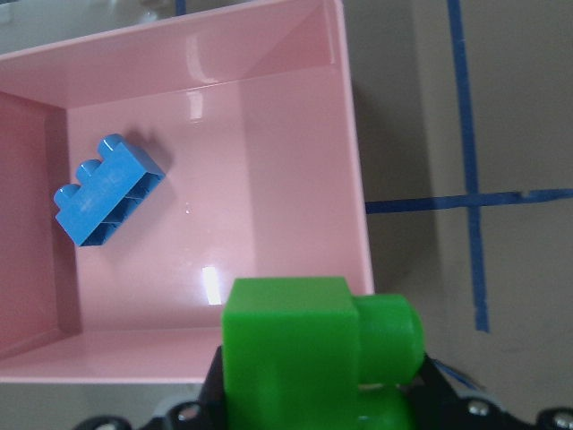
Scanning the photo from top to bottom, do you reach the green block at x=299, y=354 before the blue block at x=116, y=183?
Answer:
no
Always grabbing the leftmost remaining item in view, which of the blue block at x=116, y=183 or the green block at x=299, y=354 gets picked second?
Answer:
the green block
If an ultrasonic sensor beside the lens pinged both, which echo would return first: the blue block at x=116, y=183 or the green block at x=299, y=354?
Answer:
the green block
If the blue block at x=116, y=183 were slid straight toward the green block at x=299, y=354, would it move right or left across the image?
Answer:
right
